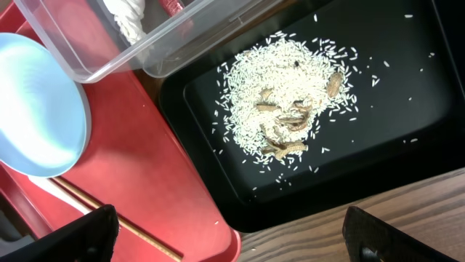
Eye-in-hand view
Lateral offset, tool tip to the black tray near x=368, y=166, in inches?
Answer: right: 5.7
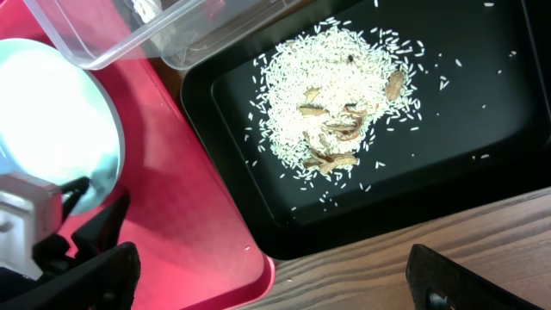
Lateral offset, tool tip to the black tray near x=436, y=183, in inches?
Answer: right: 5.7
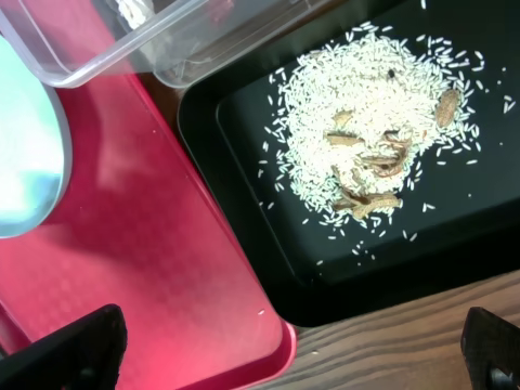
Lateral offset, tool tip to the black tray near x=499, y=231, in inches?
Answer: right: 5.7
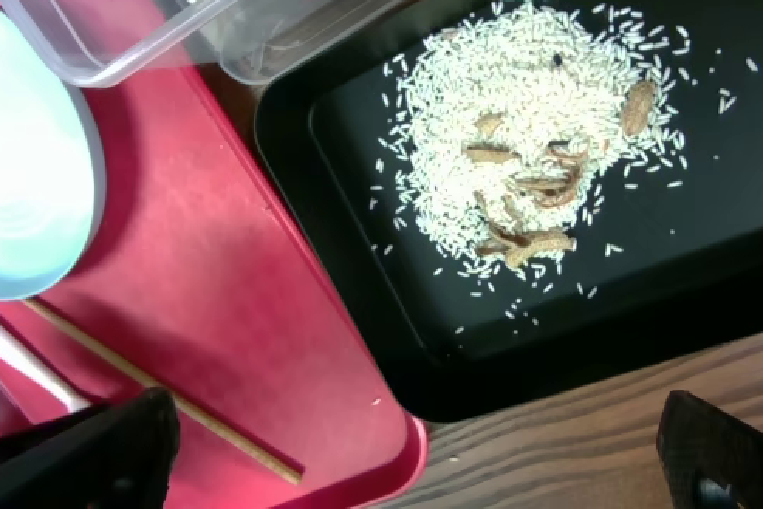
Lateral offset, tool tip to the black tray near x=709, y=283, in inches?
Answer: right: 5.6
